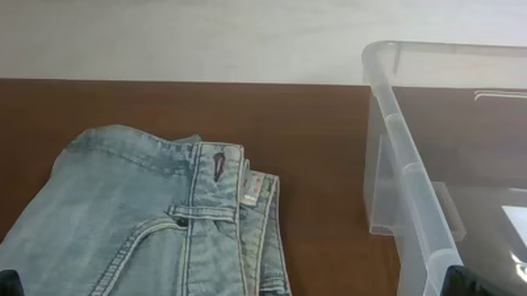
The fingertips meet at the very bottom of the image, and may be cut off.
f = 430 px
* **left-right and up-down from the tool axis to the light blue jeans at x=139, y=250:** left: 0.07 m, down: 0.13 m
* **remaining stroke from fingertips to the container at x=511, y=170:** 0.27 m
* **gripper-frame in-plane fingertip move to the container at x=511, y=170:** right: 0.25 m, down: 0.12 m
